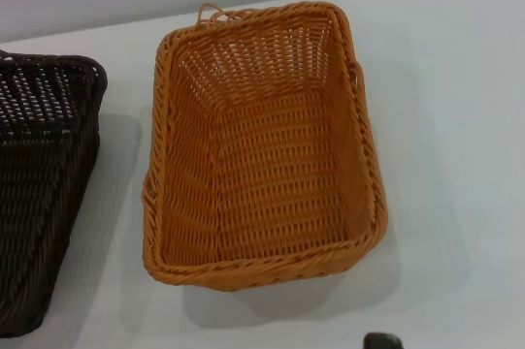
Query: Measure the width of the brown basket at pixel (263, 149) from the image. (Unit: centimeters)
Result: around 19.6cm
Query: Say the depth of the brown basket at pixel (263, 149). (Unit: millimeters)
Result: around 607mm
